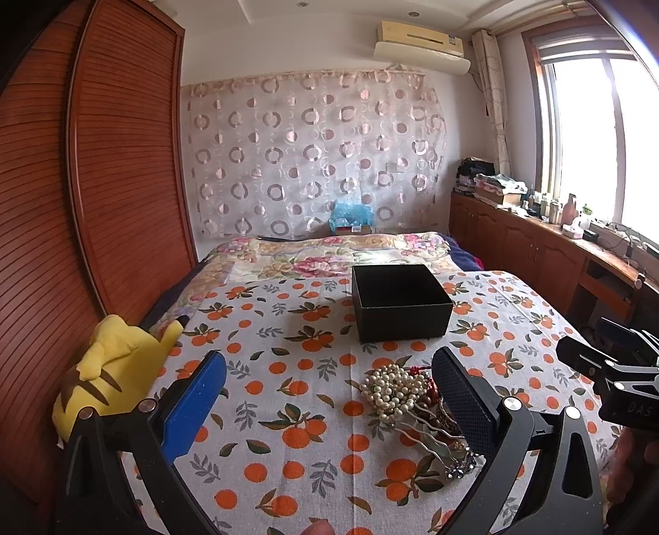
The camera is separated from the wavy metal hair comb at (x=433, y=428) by 0.206 metres.
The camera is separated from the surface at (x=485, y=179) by 1.559 metres.
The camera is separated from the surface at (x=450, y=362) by 0.094 metres.
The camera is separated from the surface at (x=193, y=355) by 0.307 metres.
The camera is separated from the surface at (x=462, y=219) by 2.003 metres.
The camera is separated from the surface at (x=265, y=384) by 0.272 metres.
